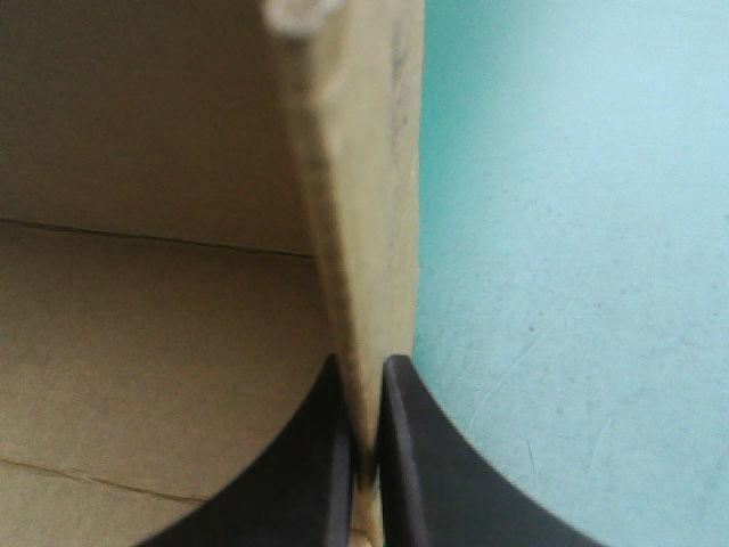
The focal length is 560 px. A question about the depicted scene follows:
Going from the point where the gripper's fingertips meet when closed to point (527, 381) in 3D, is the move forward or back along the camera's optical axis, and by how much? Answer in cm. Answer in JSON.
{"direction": "forward", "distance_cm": 12.9}

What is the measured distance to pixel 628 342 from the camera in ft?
0.84

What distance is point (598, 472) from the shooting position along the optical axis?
0.750 ft

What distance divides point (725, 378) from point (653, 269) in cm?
5.7

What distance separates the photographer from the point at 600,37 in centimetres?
37.1

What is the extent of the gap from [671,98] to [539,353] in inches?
7.32

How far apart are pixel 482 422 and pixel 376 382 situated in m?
0.16

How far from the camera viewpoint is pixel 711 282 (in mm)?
268

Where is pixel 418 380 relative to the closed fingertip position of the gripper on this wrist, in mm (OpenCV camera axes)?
(9, -7, -16)

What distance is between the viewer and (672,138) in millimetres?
318

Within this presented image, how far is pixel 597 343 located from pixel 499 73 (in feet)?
0.62

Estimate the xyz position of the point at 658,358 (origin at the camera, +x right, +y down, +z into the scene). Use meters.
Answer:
(0.131, 0.049, 0.251)

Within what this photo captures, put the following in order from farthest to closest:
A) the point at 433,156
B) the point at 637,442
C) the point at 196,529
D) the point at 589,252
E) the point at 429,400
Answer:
the point at 433,156, the point at 589,252, the point at 637,442, the point at 429,400, the point at 196,529

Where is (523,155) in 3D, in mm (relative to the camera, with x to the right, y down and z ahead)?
(92, -52, 323)

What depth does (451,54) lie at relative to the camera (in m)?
0.38

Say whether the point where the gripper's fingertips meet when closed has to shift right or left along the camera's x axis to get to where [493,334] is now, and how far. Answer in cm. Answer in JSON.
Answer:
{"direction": "right", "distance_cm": 6.0}

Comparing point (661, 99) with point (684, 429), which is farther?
point (661, 99)

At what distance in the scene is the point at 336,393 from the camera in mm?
99

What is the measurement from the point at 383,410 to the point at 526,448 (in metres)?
0.16

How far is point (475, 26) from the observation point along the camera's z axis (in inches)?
15.37

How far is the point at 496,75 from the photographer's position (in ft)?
1.19

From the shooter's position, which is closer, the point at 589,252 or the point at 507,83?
the point at 589,252

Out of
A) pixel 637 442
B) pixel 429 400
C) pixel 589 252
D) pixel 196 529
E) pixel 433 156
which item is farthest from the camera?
pixel 433 156

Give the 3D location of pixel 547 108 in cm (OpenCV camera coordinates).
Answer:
(11.1, -8.3, 34.1)

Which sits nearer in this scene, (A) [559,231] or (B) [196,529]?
(B) [196,529]

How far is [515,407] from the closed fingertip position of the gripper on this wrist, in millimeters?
145

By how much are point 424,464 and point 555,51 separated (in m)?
0.35
